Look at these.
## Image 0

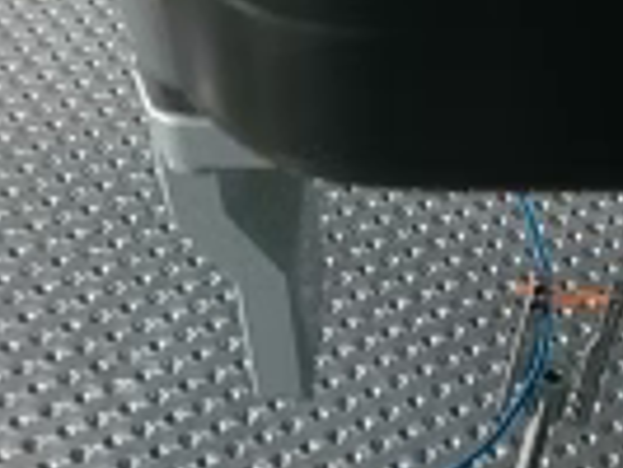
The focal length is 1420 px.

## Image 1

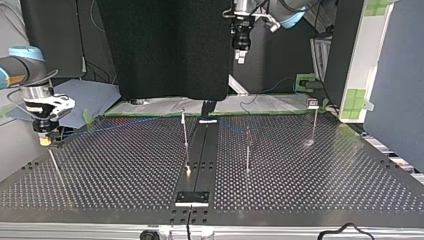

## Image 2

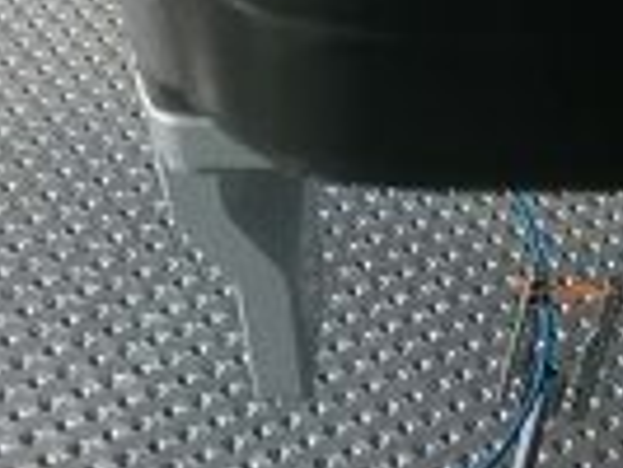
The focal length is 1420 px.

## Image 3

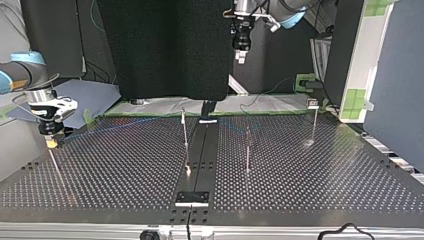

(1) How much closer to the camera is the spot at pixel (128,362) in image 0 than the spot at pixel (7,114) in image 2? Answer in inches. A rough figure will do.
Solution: 5 inches
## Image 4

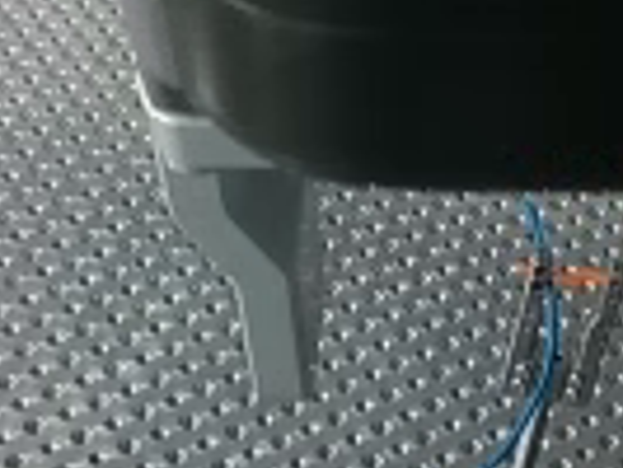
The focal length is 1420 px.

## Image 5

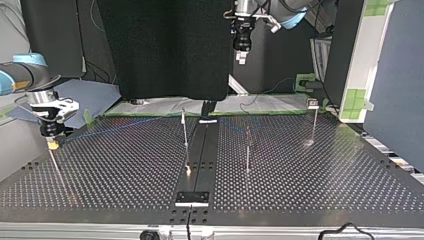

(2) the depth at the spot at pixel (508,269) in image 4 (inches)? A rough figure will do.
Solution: 28 inches
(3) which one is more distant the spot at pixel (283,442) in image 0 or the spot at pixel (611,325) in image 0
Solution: the spot at pixel (283,442) in image 0
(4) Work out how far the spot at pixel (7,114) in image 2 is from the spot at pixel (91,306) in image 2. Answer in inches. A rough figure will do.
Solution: 6 inches
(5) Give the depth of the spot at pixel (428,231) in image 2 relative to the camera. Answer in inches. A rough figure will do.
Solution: 29 inches
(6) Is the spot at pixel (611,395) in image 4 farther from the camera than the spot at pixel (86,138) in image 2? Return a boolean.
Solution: false
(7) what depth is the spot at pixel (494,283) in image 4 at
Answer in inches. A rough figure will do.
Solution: 27 inches
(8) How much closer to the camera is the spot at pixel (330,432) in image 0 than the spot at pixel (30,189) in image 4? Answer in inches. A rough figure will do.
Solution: 4 inches
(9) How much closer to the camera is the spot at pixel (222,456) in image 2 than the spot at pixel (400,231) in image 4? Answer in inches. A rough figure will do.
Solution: 4 inches
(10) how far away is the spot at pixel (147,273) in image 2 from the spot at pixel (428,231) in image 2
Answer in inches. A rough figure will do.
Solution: 6 inches
